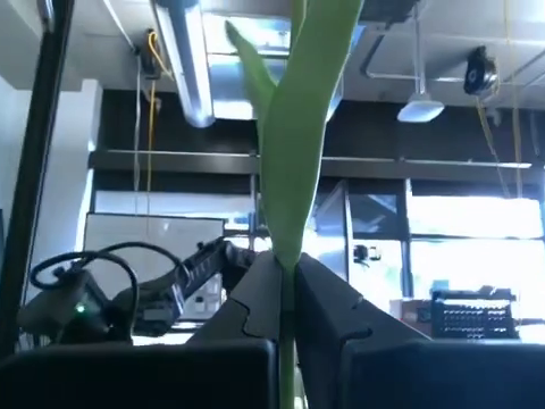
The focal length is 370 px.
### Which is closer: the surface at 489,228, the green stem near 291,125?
The green stem near 291,125 is nearer the lens.

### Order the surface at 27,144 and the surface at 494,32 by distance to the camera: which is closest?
Should be the surface at 27,144.

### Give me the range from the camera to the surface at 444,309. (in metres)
Roughly 2.21 metres.

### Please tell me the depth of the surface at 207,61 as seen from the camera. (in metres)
1.92 metres or so.

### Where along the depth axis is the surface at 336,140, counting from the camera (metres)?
Looks like 3.78 metres.

